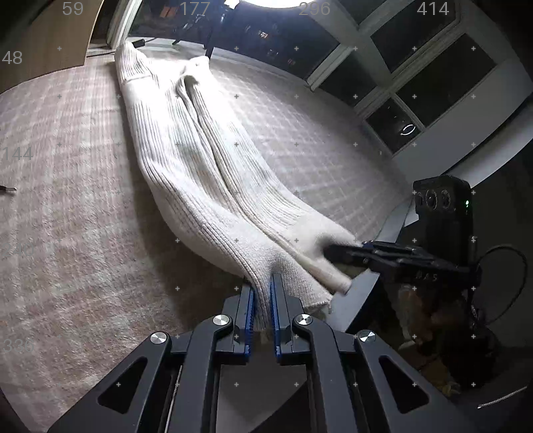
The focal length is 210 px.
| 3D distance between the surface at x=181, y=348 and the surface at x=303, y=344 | 45 mm |
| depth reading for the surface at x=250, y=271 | 108 mm |
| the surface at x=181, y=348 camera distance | 62 mm |
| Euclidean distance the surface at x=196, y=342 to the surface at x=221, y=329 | 12 mm |
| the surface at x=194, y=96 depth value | 203 mm |
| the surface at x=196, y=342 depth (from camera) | 61 mm |
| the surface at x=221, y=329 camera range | 69 mm |
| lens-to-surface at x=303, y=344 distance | 66 mm |
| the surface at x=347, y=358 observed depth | 62 mm |
